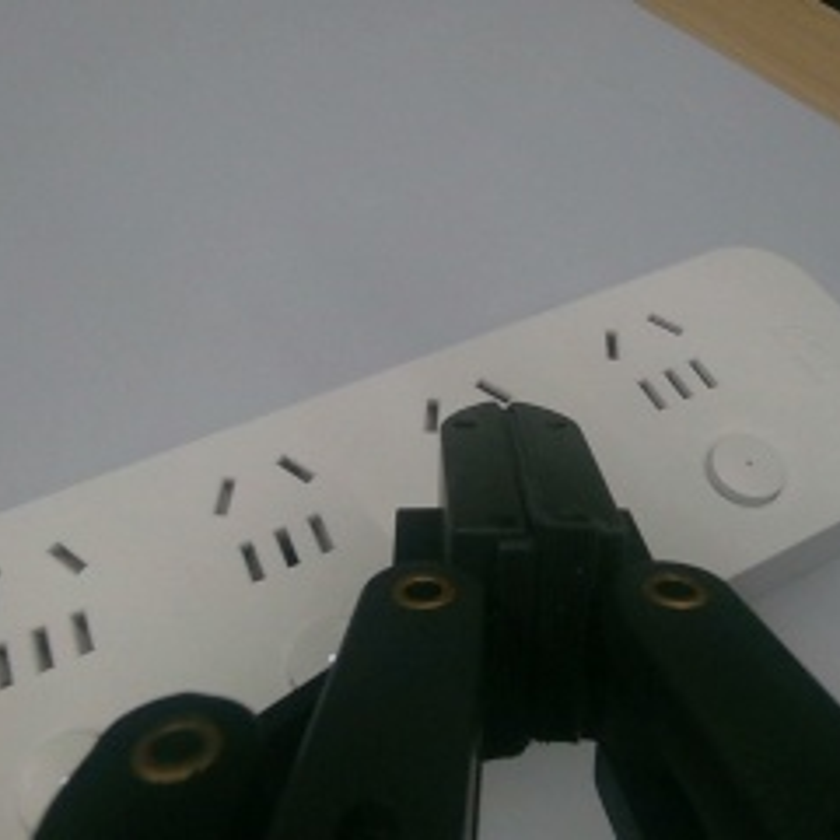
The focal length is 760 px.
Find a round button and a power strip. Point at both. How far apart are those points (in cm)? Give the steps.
Round button: at (747, 467), depth ≈ 14.4 cm
Power strip: at (169, 582), depth ≈ 13.0 cm
Gap in the image plane ≈ 10.6 cm
Depth gap = 14.4 - 13.0 = 1.4 cm
Total distance = √(gap in the image plane² + depth gap²) = √(10.6² + 1.4²) = 10.7 cm
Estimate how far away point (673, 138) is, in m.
0.25
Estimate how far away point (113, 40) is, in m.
0.27
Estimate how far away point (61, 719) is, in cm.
11.7
